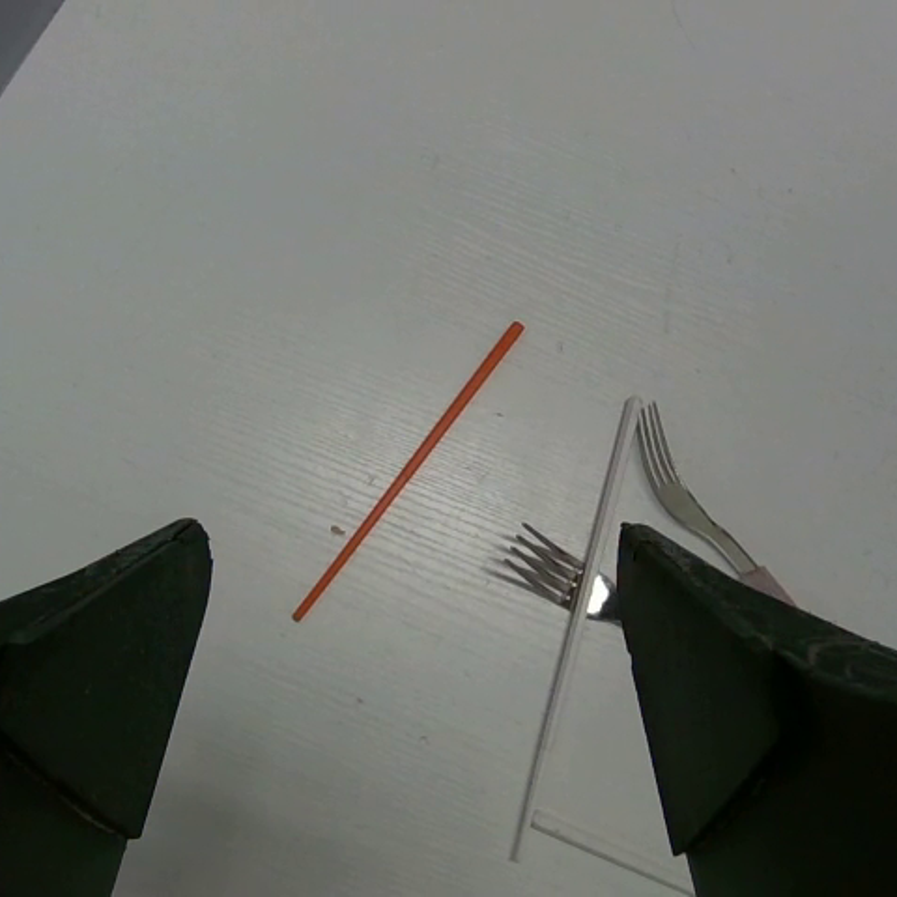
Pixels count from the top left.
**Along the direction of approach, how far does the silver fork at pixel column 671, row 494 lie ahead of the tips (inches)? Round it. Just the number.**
6

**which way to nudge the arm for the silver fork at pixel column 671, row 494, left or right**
right

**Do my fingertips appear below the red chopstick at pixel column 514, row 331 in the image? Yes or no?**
yes

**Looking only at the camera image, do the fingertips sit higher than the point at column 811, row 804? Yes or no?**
yes

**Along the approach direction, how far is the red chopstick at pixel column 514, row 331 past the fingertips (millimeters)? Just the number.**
217

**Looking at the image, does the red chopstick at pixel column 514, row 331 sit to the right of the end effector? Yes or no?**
yes

